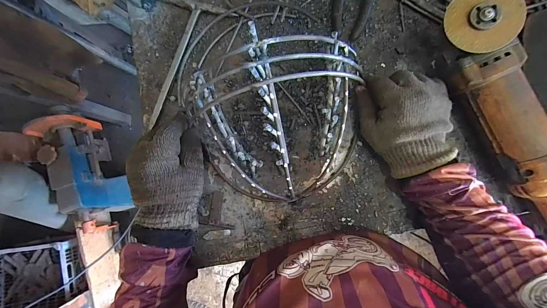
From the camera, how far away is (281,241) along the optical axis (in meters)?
0.354

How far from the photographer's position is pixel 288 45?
1.250 feet

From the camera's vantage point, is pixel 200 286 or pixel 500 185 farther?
pixel 200 286

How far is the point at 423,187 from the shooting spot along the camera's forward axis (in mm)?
293

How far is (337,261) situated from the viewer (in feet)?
0.851

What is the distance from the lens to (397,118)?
29.2 centimetres

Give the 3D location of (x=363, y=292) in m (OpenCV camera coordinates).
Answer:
(0.082, 0.126, 0.228)

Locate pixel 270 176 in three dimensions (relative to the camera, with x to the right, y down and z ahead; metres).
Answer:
(-0.004, 0.033, 0.367)

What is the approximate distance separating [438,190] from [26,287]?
5.563 ft

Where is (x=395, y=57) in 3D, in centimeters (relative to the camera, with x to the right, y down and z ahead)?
(18.1, -14.3, 37.0)

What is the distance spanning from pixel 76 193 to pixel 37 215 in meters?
0.170

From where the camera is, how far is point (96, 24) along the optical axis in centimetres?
114.2

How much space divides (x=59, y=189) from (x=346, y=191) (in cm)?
100.1

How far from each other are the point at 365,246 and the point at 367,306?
0.251 ft

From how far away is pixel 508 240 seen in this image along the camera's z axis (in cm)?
25.4

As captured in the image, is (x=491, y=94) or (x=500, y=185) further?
(x=500, y=185)

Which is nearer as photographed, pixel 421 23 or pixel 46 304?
pixel 421 23

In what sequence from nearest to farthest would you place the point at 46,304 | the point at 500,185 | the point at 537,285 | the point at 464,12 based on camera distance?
the point at 537,285 < the point at 464,12 < the point at 500,185 < the point at 46,304

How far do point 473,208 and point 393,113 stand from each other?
13.1cm

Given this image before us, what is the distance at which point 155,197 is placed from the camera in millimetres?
294

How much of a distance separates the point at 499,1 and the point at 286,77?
242 mm

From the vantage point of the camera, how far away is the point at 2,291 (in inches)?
44.61

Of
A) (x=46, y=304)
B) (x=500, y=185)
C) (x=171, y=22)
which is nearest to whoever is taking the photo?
(x=500, y=185)
